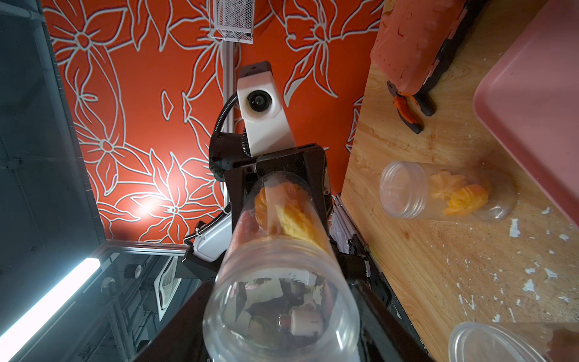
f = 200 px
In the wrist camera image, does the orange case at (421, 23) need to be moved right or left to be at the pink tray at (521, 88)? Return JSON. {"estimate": "right"}
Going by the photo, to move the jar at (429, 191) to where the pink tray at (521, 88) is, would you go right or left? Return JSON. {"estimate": "right"}
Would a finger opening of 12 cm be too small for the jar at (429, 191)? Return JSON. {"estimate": false}
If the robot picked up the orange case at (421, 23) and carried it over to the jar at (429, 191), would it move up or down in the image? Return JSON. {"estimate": "down"}
